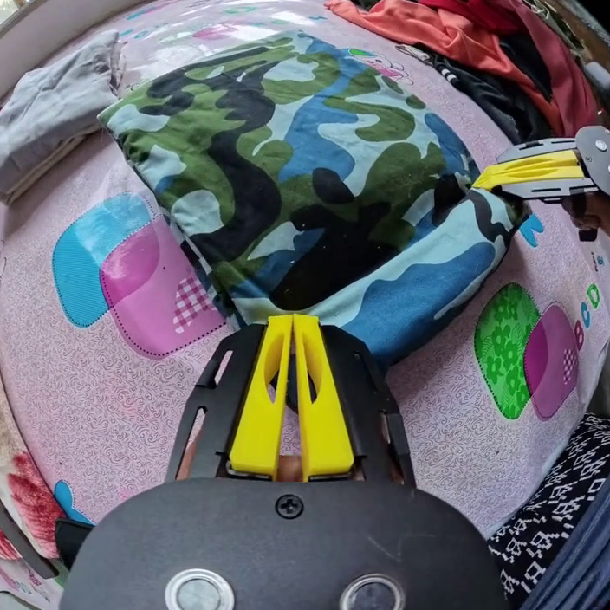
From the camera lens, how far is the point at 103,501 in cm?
14.6

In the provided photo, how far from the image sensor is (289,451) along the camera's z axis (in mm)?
175

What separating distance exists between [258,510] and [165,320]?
0.614 feet

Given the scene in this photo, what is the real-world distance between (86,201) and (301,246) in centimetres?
27.7

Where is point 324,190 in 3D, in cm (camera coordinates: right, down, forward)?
(1.6, -8.8, 17.6)

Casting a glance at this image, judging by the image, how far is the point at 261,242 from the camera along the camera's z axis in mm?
173

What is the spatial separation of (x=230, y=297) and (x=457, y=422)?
23.2cm

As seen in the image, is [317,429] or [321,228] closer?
[317,429]

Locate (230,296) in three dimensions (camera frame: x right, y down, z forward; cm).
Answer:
(-5.3, -0.6, 17.0)

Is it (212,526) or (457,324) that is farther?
(457,324)

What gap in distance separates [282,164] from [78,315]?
0.807ft

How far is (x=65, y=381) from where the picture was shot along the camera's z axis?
6.56 inches

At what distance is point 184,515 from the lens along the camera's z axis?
0.038m

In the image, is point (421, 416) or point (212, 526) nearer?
point (212, 526)

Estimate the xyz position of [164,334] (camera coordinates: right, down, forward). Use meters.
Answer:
(-0.120, 0.024, 0.186)

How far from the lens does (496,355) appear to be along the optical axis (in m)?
0.210

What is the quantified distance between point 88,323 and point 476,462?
1.377ft

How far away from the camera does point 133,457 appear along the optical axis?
0.164 meters

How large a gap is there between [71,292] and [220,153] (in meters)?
0.210

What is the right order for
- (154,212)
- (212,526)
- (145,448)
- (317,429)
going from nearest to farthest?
(212,526) → (317,429) → (145,448) → (154,212)

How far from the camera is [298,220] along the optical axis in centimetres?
17.6

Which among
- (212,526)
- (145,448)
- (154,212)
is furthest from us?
(154,212)

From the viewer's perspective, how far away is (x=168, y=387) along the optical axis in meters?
0.178
